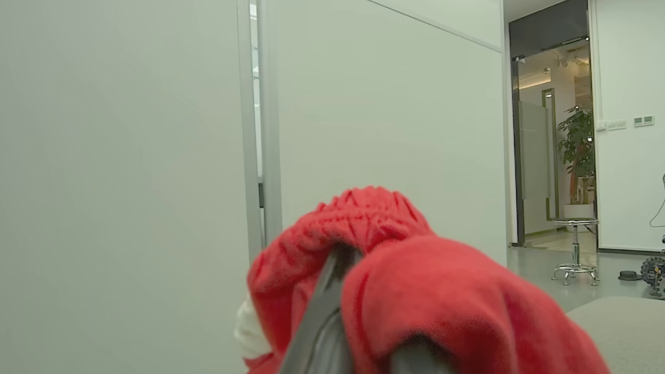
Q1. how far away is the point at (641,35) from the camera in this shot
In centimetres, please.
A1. 339.5cm

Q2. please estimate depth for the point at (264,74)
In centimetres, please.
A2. 87.7cm

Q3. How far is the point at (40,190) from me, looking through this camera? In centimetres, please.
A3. 62.6cm

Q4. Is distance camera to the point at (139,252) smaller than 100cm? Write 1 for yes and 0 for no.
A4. 1

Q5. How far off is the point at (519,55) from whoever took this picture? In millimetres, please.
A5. 4398mm

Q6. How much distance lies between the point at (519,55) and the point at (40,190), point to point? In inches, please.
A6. 189.2in

